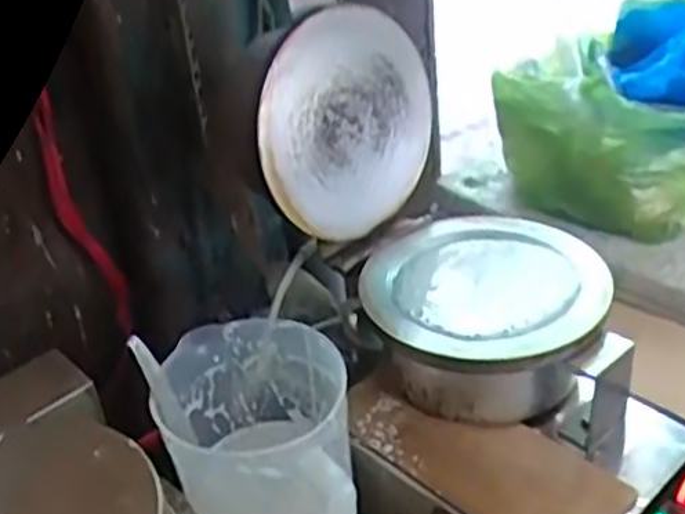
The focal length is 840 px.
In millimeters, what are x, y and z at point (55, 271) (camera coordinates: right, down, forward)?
(-316, 16, 927)

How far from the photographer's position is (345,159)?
71.9 centimetres

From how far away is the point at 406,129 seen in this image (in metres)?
0.751

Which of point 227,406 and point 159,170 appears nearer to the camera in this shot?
point 227,406

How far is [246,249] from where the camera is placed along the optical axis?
0.991 metres

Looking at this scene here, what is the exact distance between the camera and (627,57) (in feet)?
3.272

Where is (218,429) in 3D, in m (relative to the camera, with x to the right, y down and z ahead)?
(-0.100, 0.139, 0.681)

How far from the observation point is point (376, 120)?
0.733m

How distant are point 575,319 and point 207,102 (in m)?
0.426

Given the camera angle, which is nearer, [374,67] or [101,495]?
[101,495]

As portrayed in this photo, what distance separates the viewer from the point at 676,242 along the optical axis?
2.657 ft

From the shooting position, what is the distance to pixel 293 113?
0.669 meters

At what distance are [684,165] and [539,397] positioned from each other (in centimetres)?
32.0

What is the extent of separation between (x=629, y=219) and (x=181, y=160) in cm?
46.2

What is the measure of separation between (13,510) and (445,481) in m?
0.294

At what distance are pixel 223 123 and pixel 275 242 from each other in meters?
0.180

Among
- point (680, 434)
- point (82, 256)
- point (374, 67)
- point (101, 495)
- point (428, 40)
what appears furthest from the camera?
point (428, 40)

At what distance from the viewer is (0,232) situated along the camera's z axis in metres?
0.870

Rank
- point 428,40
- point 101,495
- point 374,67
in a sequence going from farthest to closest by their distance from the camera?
point 428,40
point 374,67
point 101,495

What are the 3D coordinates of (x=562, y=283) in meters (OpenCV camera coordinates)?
(0.185, 0.023, 0.703)

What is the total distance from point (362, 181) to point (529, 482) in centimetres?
29.0

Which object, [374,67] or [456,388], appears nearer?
[456,388]

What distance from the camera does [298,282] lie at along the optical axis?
1.058 m
